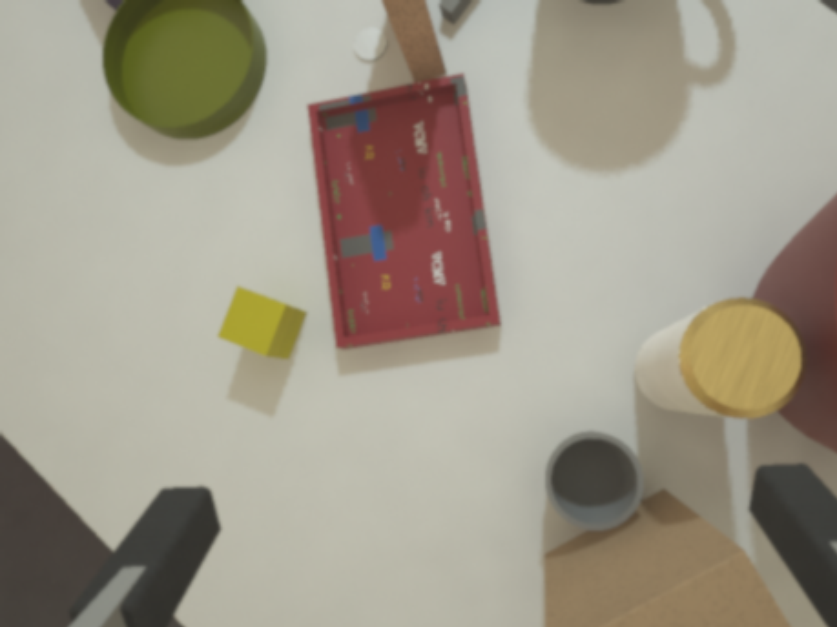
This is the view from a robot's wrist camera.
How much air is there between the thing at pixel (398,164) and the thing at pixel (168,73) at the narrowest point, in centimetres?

5 cm

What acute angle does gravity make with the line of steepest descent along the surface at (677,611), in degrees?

90 deg

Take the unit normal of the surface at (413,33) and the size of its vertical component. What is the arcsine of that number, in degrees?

0 deg

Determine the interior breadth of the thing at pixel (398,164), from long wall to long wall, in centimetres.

10 cm

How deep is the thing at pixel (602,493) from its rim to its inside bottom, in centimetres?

4 cm

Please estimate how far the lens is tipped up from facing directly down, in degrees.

14 deg

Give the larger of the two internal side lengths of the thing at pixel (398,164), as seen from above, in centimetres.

16 cm

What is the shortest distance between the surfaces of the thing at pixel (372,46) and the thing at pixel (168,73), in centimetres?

7 cm

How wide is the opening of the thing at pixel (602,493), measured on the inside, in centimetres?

5 cm

